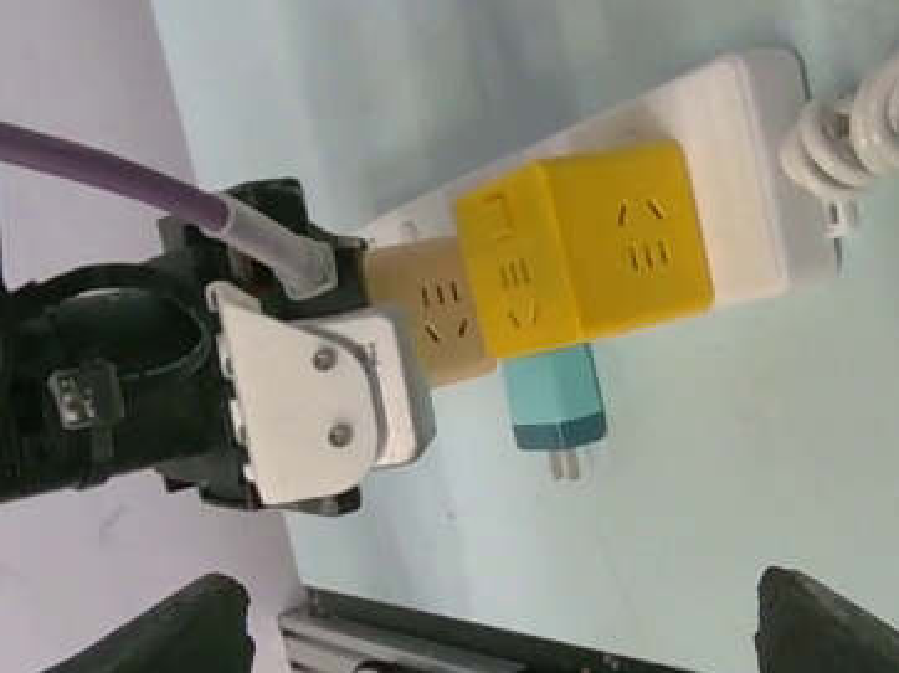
Since the yellow adapter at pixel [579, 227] won't move, the power strip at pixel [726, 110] must go to the left in the image to meet it.
Vertical direction in the photo, the power strip to the yellow adapter: down.
